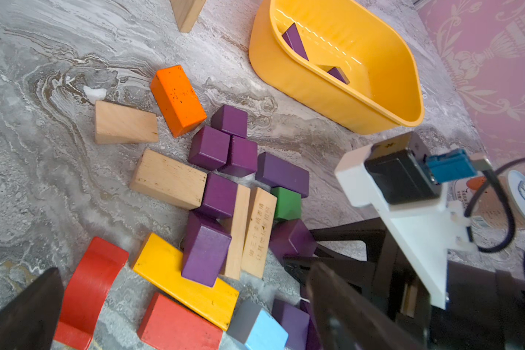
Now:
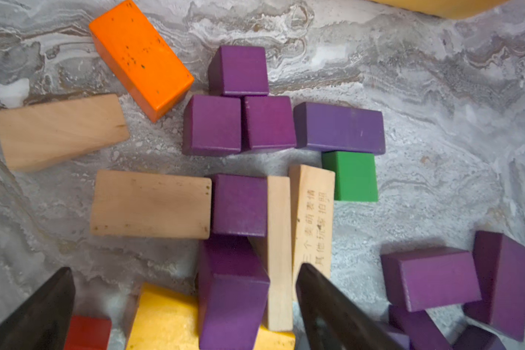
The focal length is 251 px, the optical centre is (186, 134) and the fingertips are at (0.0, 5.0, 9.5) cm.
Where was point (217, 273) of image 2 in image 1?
[203, 226]
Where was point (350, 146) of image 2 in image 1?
[287, 185]
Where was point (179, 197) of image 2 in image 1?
[188, 177]
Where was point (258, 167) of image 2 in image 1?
[233, 180]
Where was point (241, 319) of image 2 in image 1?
[210, 261]
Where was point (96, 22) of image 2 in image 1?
[160, 71]
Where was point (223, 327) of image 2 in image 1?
[199, 263]
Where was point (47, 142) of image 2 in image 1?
[117, 126]
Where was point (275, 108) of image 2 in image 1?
[248, 146]
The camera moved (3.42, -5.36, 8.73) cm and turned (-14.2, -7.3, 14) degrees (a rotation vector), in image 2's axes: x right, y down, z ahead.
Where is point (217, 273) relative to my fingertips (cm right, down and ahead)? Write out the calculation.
Same point in image 1: (203, 226)
Lens distortion: small
Without the rotation = (203, 226) rotated by (14.2, 7.3, -14) degrees = (247, 151)
Disparity in y = 151 - 273 = -122 px
Pixels from centre = 151 - 134 = 17 px
Depth = (focal length · move down - pixels from centre · move ahead) / disparity = (251 · (-5.36) - 17 · 8.73) / (-122) = (-1345.36 - 148.41) / (-122) = -1493.77 / (-122) = 12.2 cm
Right of the camera ≈ 1.5 cm
Down from the camera ≈ 6.3 cm
From the fingertips = (right, down, depth) - fingertips = (1.5, 6.3, 12.2) - (0.0, 5.0, 9.5) = (1.5, 1.3, 2.7) cm
Between the fingers? no
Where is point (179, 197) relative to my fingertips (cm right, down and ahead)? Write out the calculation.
Same point in image 1: (188, 177)
Lens distortion: small
Without the rotation = (188, 177) rotated by (14.2, 7.3, -14) degrees = (223, 109)
Disparity in y = 109 - 197 = -88 px
Pixels from centre = 109 - 134 = -25 px
Depth = (focal length · move down - pixels from centre · move ahead) / disparity = (251 · (-5.36) - (-25) · 8.73) / (-88) = (-1345.36 - (-218.25)) / (-88) = -1127.11 / (-88) = 12.8 cm
Right of the camera ≈ -0.4 cm
Down from the camera ≈ 3.0 cm
From the fingertips = (right, down, depth) - fingertips = (-0.4, 3.0, 12.8) - (0.0, 5.0, 9.5) = (-0.4, -2.0, 3.3) cm
Between the fingers? no
